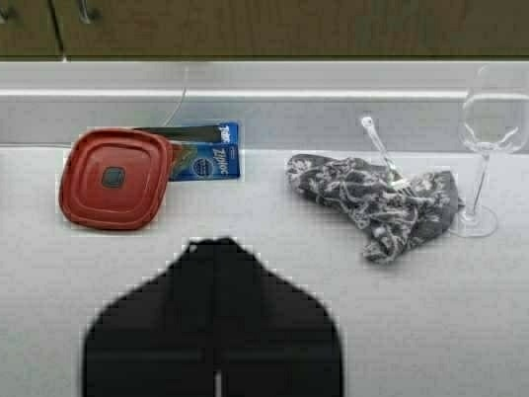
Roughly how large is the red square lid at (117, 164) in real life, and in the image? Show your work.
Actual size ≈ 13.6 cm
Edges: (102, 228), (127, 129)
Apparent size = √((127 − 102)² + (228 − 129)²) = 102 px
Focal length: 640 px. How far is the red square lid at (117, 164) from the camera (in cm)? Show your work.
Distance from the camera = focal length × actual size ÷ apparent size = 640 × 13.6 ÷ 102 = 85.3 cm
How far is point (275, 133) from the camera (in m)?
0.88
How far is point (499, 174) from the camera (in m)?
0.83
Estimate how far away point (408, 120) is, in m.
0.85
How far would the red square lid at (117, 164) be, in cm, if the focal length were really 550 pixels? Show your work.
Distance from the camera = focal length × actual size ÷ apparent size = 550 × 13.6 ÷ 102 = 73.3 cm
